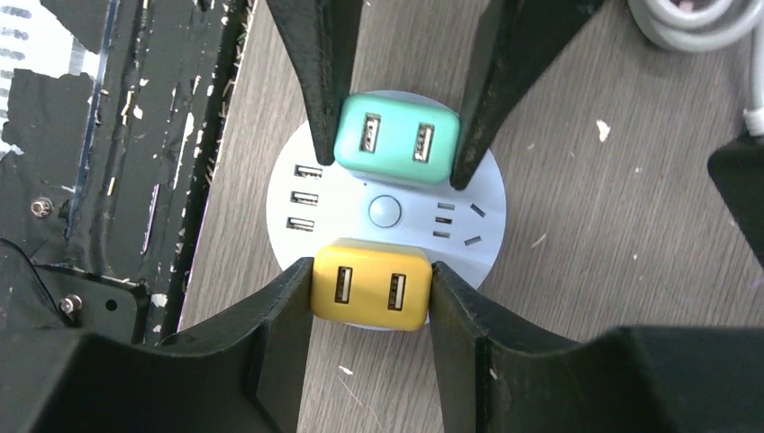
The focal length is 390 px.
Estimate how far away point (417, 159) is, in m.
0.13
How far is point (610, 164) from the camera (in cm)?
19.9
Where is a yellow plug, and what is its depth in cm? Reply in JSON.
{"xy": [369, 287], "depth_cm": 12.9}
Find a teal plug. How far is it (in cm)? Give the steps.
Location: (396, 135)
Opposite edges: (339, 124), (455, 147)
Span in the image = sqrt((455 - 339)^2 + (147 - 124)^2) = 118 px
Physical span: about 3.8 cm
Depth = focal length * physical span / span in the image = 390 * 3.8 / 118 = 12.6 cm
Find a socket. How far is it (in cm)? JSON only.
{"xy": [486, 216], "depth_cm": 17.0}
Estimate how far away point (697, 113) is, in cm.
19.5
